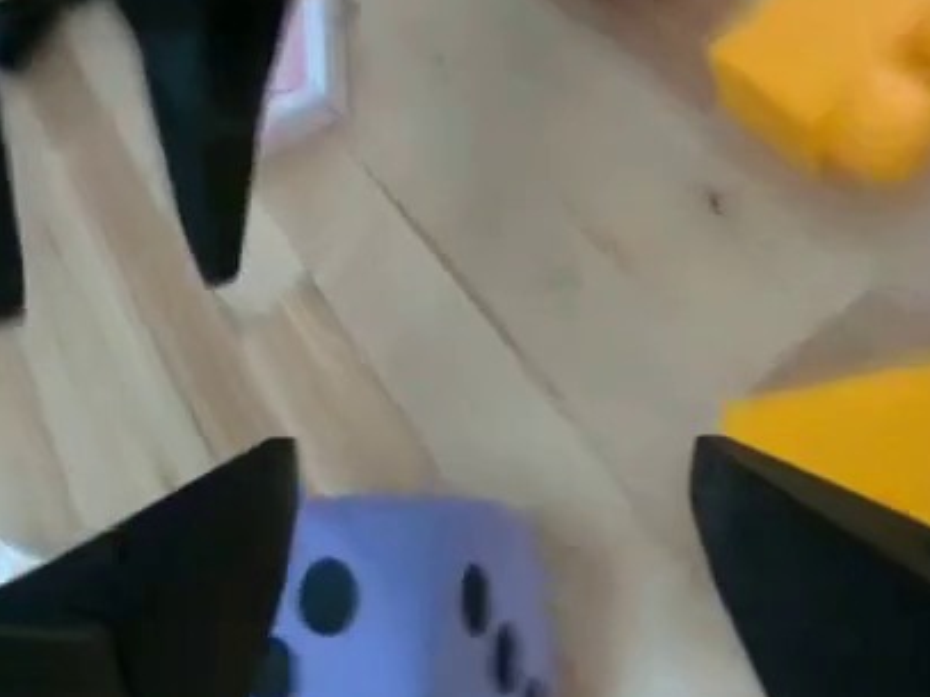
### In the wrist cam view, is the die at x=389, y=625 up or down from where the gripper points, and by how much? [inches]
The gripper's vertical error to the die at x=389, y=625, expressed in its own frame, is 2.1 inches down.

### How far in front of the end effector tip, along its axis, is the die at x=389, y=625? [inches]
To be level with the die at x=389, y=625, the gripper must still advance 1.1 inches.

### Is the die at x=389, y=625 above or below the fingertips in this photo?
In the photo, the die at x=389, y=625 is below the fingertips.

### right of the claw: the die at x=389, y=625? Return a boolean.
False

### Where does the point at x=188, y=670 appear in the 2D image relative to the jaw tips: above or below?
In the 2D image, the point at x=188, y=670 is below the jaw tips.

